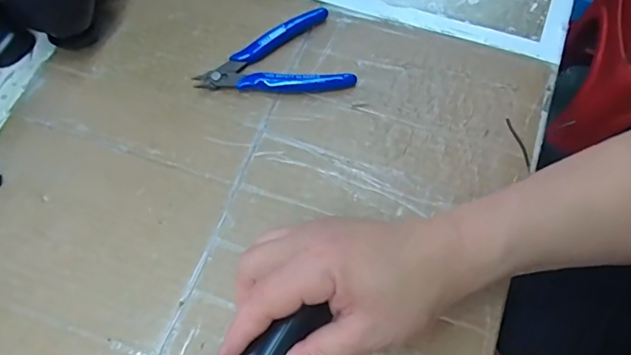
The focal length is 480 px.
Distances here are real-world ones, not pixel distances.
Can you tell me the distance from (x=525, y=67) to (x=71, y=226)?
0.367 m

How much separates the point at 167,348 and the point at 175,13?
0.914 ft

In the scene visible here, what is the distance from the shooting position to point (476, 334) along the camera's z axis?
0.988ft

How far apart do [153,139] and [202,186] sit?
5.7 centimetres

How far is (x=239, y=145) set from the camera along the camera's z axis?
365 millimetres

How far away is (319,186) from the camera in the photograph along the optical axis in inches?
13.70

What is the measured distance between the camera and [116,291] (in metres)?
0.315

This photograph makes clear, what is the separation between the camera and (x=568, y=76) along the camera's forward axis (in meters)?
1.229

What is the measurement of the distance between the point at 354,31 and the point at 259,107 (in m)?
0.107

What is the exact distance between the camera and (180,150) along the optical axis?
36.3 cm

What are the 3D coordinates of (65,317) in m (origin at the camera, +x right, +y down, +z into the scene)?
(-0.161, 0.091, 0.309)

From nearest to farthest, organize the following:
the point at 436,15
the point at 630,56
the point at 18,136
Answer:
the point at 18,136 → the point at 436,15 → the point at 630,56

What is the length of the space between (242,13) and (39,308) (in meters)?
0.273

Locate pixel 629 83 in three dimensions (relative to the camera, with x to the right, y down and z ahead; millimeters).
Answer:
(505, -150, 769)

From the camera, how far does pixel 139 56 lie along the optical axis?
0.401 m

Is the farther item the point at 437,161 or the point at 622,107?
the point at 622,107

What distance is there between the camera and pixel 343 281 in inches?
9.64

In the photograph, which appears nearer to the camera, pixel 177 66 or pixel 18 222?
pixel 18 222

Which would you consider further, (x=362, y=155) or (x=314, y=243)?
(x=362, y=155)

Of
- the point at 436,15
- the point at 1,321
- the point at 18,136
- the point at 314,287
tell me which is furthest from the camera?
the point at 436,15

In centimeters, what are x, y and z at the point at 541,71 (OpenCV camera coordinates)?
(18.2, -8.6, 38.7)

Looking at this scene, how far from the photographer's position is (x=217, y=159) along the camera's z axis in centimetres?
35.9

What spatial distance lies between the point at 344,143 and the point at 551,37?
20.2 centimetres
